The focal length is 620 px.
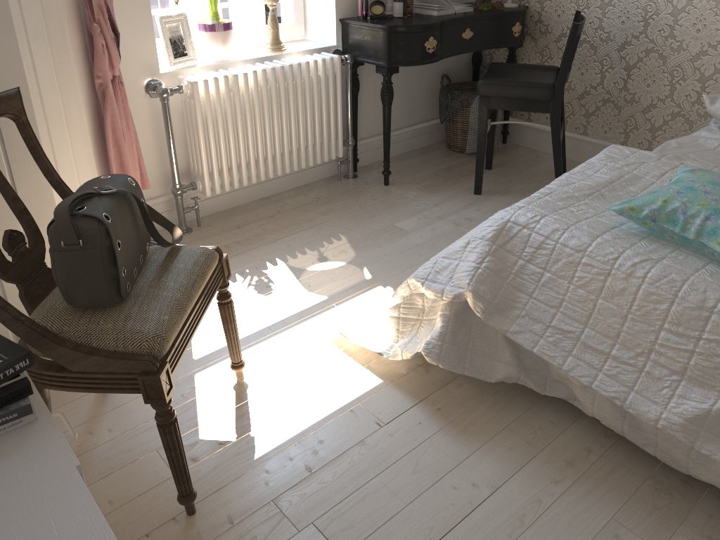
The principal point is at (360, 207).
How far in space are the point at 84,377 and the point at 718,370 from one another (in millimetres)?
1355

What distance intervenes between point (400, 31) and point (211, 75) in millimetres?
910

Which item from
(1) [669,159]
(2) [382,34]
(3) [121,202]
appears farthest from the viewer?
(2) [382,34]

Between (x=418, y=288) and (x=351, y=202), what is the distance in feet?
4.16

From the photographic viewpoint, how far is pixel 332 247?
2.64m

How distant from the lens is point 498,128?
356 centimetres

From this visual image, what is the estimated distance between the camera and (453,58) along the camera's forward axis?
3784 mm

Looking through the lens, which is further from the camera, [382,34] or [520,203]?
[382,34]

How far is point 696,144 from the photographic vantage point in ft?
7.66

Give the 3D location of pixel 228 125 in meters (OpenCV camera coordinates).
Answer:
(-0.57, -0.36, 2.71)

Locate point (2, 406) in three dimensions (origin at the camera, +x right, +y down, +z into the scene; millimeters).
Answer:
(-622, 347, 1079)

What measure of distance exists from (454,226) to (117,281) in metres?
1.75

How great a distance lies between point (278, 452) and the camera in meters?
1.62

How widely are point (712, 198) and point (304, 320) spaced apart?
4.27 feet

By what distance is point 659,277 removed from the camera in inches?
57.7

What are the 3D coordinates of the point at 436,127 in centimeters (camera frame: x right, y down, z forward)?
(47, -50, 386)

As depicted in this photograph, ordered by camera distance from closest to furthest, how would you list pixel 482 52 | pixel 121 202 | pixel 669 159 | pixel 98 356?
1. pixel 98 356
2. pixel 121 202
3. pixel 669 159
4. pixel 482 52

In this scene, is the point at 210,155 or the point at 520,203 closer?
the point at 520,203

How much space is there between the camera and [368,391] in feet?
5.99

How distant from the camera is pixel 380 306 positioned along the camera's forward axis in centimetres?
213

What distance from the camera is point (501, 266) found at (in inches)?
67.6

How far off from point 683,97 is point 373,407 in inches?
89.9

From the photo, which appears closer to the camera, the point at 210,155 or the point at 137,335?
the point at 137,335
